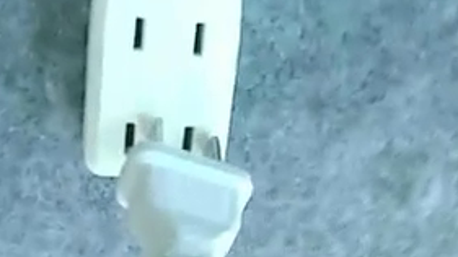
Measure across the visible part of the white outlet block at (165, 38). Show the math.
True size ~ 3.5 cm
Edge pixels: (89, 33), (238, 44)
Size in pixels = sqrt((238 - 89)**2 + (44 - 33)**2) = 149 px
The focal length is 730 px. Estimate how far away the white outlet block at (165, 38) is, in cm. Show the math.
Distance = focal length * true size / size in pixels = 730 * 3.5 / 149 = 17.1 cm
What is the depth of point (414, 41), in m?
0.198
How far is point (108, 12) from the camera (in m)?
0.167
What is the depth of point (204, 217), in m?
0.129
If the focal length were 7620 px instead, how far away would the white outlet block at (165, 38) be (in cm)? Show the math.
Distance = focal length * true size / size in pixels = 7620 * 3.5 / 149 = 179.0 cm
